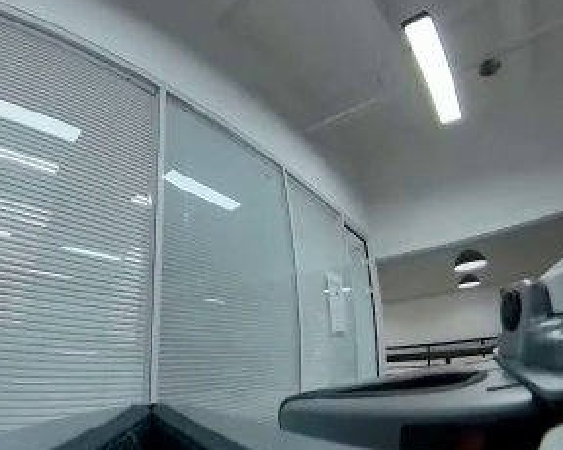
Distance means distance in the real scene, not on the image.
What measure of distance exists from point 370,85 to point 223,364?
3199 mm

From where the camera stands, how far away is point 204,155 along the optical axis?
1490mm

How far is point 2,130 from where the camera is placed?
2.058 feet

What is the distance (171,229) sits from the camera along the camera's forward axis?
1133mm

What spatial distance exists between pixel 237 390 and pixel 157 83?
4.956 ft

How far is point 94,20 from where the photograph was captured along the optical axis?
3.591ft

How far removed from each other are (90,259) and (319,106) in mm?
3142

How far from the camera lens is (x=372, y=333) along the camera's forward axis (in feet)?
11.220

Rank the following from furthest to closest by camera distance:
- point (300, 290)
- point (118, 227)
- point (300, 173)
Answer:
1. point (300, 173)
2. point (300, 290)
3. point (118, 227)

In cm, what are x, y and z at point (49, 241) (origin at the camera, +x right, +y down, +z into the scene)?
(-66.2, 3.3, 68.1)

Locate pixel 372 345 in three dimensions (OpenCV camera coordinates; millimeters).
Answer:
(1079, 1290, 3362)

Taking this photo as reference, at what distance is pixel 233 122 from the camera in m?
1.846

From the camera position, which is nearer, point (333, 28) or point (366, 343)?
point (333, 28)

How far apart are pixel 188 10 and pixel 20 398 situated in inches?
99.57

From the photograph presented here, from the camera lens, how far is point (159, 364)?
89.2cm

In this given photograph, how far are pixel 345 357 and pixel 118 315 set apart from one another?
2125mm

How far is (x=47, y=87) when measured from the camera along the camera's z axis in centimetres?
81.2

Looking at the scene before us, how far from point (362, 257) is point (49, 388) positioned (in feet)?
11.646

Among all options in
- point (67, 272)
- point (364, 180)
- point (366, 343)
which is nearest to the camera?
point (67, 272)

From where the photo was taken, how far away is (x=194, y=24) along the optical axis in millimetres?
1921

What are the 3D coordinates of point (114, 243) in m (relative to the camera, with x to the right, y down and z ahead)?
(-0.551, 0.054, 0.885)

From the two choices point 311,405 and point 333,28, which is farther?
point 333,28

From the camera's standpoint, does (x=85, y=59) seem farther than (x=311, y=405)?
Yes
